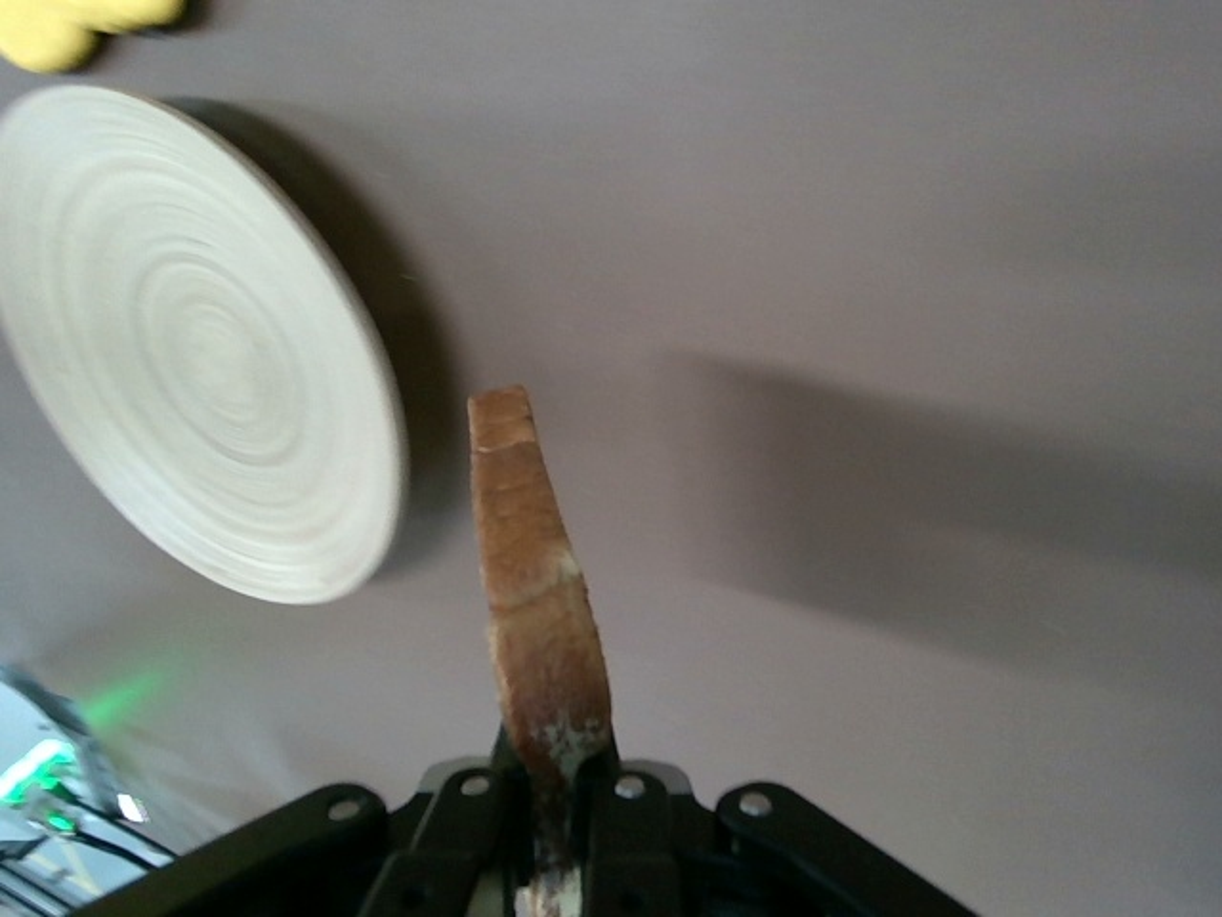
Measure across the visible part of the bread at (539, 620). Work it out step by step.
Actual span: about 1.7 cm
Edges: (489, 629), (591, 611)
Span in the image = sqrt((591 - 489)^2 + (629 - 611)^2) = 104 px
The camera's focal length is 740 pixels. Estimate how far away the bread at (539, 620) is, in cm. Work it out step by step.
Distance from the camera = focal length * actual span / span in the image = 740 * 1.7 / 104 = 12.1 cm
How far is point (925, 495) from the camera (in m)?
0.31
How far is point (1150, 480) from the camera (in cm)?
27.1
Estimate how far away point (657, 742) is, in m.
0.44
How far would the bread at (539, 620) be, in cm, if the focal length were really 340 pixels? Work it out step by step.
Distance from the camera = focal length * actual span / span in the image = 340 * 1.7 / 104 = 5.6 cm
